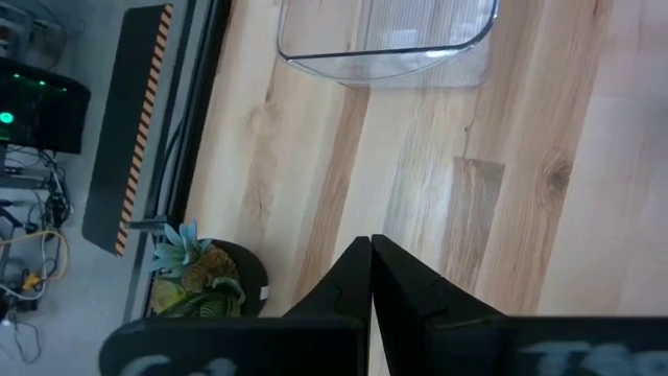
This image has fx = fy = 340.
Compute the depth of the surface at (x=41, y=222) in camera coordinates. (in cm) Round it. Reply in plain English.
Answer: The surface at (x=41, y=222) appears at a camera distance of 255 cm.
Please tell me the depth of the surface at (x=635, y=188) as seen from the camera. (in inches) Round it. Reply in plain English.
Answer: The distance between the lens and the surface at (x=635, y=188) is 9 in.
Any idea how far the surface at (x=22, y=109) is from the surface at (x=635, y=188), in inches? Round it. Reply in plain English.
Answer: Measured point to point, the surface at (x=22, y=109) and the surface at (x=635, y=188) are 113 in apart.
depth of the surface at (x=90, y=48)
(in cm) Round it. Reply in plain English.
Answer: Relative to the camera, the surface at (x=90, y=48) sits at a depth of 234 cm.
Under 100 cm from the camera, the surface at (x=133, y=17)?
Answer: No
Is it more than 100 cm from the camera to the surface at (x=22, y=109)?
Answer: Yes
